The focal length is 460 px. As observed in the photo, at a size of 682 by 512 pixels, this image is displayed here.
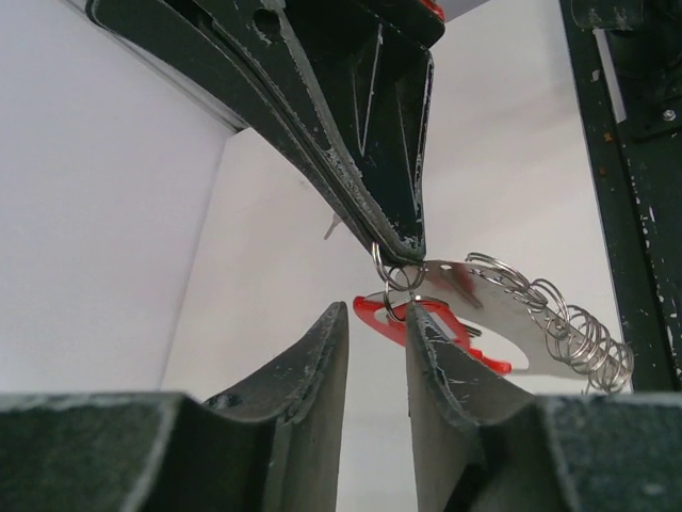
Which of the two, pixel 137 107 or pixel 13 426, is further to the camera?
pixel 137 107

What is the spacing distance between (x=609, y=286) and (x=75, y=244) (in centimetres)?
74.8

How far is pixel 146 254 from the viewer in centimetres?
83.7

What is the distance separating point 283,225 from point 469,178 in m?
0.329

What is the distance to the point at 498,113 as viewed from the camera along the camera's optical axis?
1.874 feet

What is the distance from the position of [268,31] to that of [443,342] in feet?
0.325

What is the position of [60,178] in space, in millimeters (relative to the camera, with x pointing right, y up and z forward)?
(-436, 121, 752)

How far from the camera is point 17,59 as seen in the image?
743 mm

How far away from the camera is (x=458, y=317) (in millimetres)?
165

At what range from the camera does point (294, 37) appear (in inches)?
5.11

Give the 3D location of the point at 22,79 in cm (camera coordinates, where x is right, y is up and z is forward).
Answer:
(-48.4, 27.0, 74.2)

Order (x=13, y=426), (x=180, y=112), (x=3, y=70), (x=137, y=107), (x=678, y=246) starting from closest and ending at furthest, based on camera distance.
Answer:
1. (x=13, y=426)
2. (x=678, y=246)
3. (x=3, y=70)
4. (x=137, y=107)
5. (x=180, y=112)

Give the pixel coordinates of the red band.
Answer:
(383, 321)

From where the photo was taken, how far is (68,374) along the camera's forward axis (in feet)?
2.298

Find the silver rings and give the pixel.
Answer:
(571,332)

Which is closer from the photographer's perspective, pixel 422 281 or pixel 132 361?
pixel 422 281

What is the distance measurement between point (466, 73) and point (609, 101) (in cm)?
21.6

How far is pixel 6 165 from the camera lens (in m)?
0.700

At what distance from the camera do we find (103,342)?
75.0 centimetres
